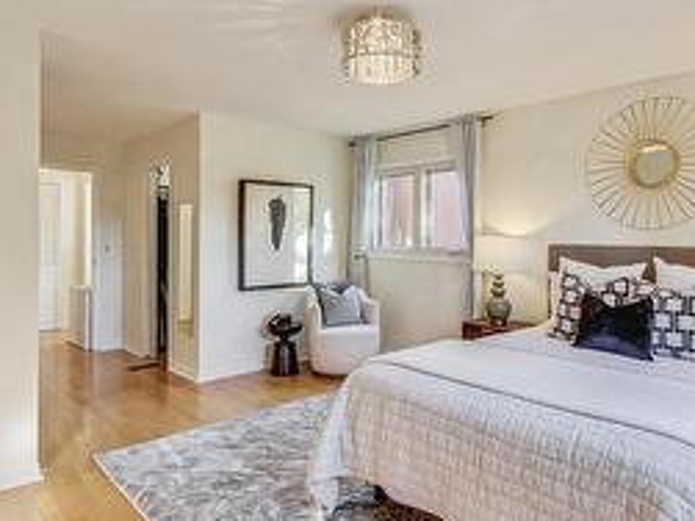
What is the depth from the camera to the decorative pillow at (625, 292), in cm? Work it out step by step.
Edge pixels: (596, 296), (652, 283)
True span across the view ≈ 34.0 cm
Apparent span = √((652 - 596)² + (296 - 283)²) = 57 px
Focal length ≈ 530 px
Depth = focal length · true span / apparent span = 530 · 34.0 / 57 = 316.1 cm
